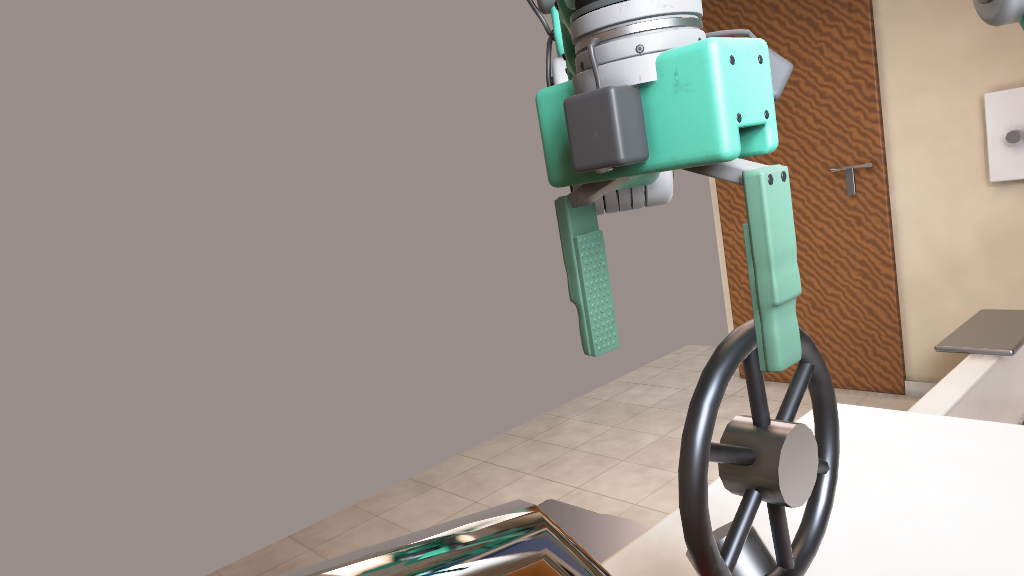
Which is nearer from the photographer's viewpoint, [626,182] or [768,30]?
[626,182]

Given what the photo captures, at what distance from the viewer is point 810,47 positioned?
3.251 m

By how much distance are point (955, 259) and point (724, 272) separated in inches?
44.05

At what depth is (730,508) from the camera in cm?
83.1

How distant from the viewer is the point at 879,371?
3.348 meters

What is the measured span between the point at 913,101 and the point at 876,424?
2.552 metres

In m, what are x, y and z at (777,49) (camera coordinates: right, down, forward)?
(1.260, -1.132, 3.364)

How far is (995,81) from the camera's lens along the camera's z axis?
2.793 meters

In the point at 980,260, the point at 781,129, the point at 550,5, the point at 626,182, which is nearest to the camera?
the point at 626,182

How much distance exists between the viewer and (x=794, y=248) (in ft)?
1.062

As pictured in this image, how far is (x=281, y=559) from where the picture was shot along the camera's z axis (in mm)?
2727

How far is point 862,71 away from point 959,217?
0.750 m

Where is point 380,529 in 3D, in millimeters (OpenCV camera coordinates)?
(-526, 967, 2838)

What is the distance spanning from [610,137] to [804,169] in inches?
133.87

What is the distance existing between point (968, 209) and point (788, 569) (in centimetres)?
304.3

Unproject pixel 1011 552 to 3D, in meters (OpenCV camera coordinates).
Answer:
(0.467, 0.248, 0.663)

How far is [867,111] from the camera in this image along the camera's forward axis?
3133 mm

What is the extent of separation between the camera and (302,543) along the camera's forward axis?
111.48 inches

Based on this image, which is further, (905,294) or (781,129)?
(781,129)

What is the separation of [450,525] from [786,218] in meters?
0.197

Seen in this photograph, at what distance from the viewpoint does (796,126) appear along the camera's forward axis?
11.086 ft

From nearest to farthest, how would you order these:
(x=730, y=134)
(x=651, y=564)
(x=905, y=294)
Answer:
(x=730, y=134)
(x=651, y=564)
(x=905, y=294)

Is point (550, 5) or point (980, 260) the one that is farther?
point (980, 260)
